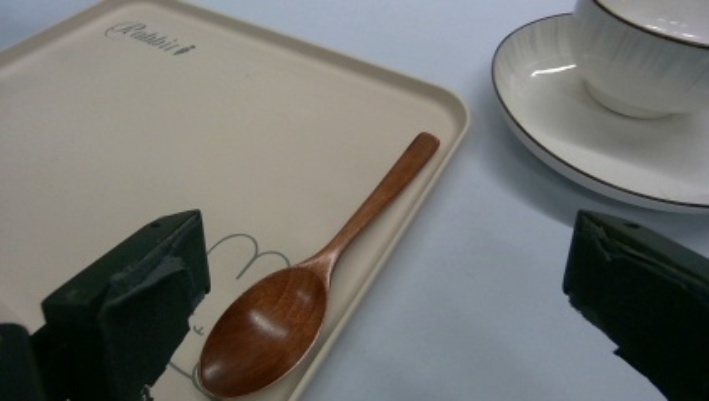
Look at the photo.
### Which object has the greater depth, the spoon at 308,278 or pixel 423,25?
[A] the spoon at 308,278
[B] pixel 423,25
[B]

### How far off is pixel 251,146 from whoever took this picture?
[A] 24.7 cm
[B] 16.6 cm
[A]

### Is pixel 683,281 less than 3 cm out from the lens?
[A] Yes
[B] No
[B]

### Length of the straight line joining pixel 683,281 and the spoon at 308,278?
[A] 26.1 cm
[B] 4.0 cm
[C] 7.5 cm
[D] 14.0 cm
[D]

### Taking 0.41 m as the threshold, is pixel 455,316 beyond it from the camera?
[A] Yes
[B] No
[B]

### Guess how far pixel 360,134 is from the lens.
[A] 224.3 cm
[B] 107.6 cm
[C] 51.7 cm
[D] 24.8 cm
[D]

